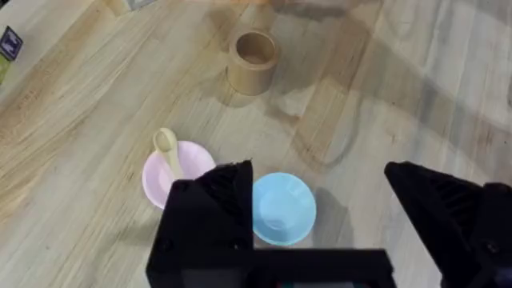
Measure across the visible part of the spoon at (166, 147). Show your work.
Actual size ≈ 5.2 cm
Opposite edges: (161, 128), (173, 173)
Size in the image = √((173 - 161)² + (173 - 128)²) = 47 px
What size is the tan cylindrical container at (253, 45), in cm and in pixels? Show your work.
Actual size ≈ 7.7 cm
Opposite edges: (250, 95), (255, 29)
Size in the image = √((255 - 250)² + (95 - 29)²) = 66 px
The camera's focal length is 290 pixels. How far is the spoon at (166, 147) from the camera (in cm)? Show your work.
Depth = focal length · actual size / size in the image = 290 · 5.2 / 47 = 32.1 cm
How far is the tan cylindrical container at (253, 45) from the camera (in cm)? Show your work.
Depth = focal length · actual size / size in the image = 290 · 7.7 / 66 = 33.8 cm
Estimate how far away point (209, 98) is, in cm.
36.6
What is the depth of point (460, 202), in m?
0.126
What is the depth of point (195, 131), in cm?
34.8
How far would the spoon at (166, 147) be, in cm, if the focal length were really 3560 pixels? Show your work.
Depth = focal length · actual size / size in the image = 3560 · 5.2 / 47 = 393.9 cm
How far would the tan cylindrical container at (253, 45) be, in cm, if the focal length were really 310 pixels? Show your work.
Depth = focal length · actual size / size in the image = 310 · 7.7 / 66 = 36.2 cm
